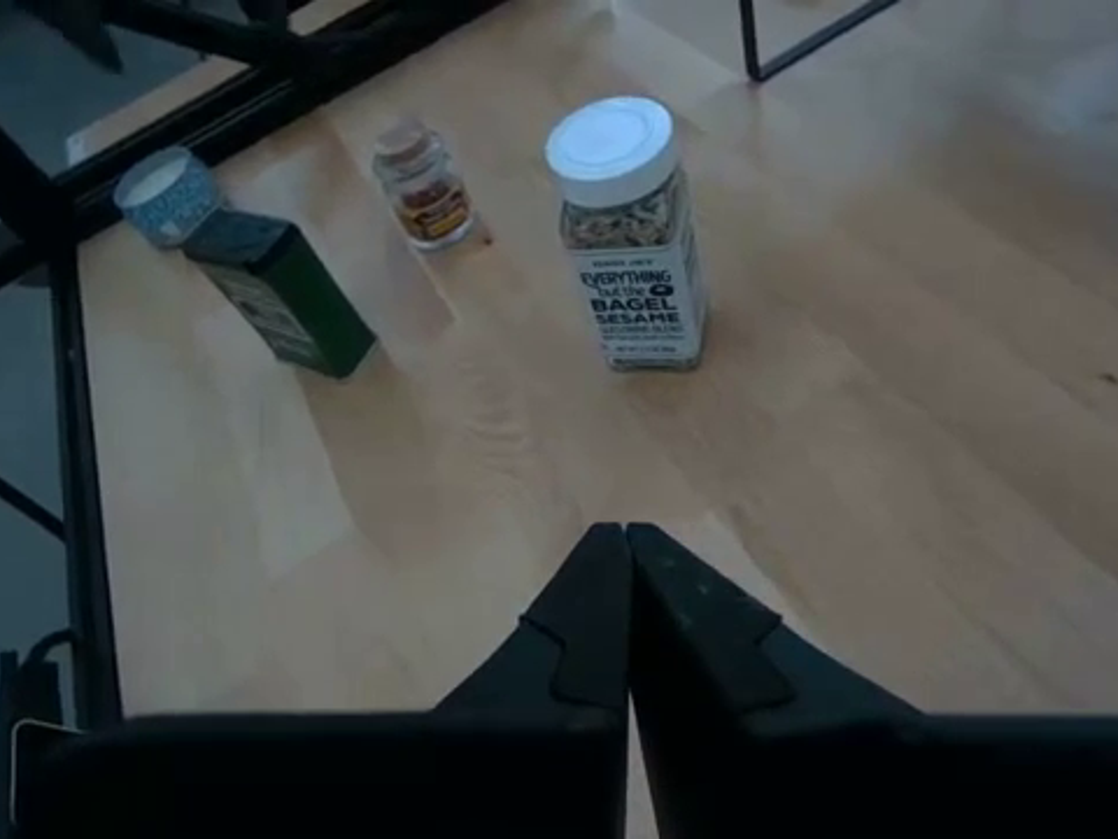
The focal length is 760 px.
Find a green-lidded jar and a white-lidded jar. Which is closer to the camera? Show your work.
Green-lidded jar: at (250, 248), depth ≈ 33.3 cm
White-lidded jar: at (611, 143), depth ≈ 25.7 cm
Comparison: 25.7 < 33.3
Answer: white-lidded jar
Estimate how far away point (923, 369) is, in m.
0.297
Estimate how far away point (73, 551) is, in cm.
37.8
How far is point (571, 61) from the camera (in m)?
0.503
